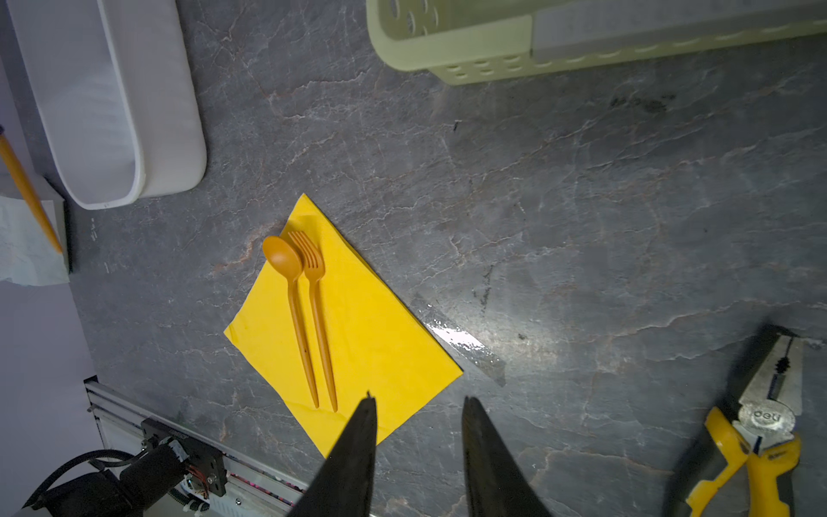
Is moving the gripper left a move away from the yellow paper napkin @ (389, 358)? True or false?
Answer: False.
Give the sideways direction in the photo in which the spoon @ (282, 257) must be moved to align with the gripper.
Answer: right
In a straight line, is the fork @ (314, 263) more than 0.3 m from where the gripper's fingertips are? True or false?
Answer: False.
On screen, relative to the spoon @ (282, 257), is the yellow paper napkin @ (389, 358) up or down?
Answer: down
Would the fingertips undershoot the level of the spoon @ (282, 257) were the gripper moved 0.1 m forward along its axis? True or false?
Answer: True.
